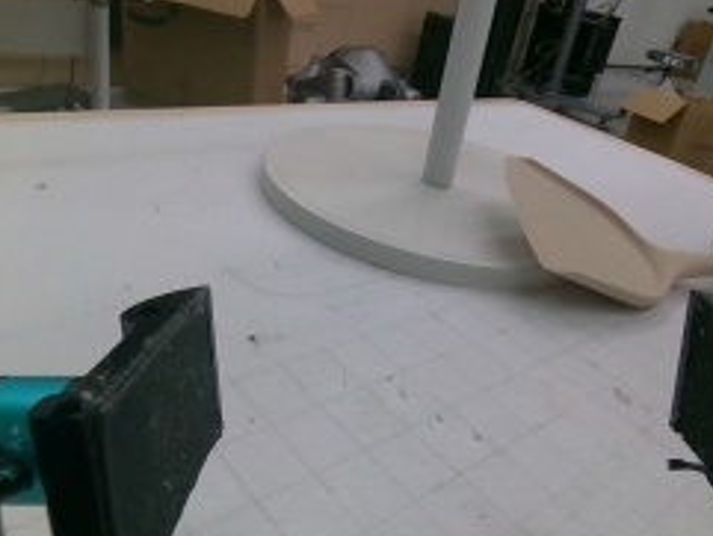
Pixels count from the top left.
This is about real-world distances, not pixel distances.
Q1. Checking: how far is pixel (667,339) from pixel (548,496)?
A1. That's roughly 5.5 in.

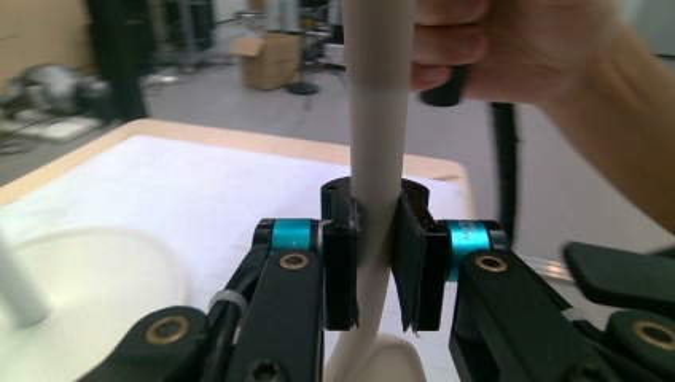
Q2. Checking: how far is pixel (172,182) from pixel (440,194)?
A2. That's roughly 13.5 in.

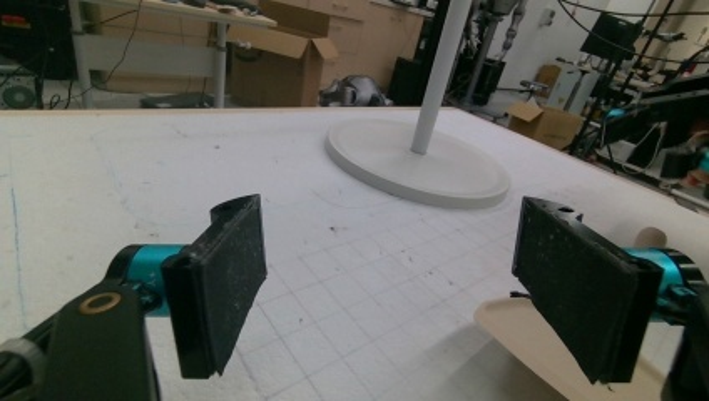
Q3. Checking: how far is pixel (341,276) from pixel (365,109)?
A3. That's roughly 16.0 in.

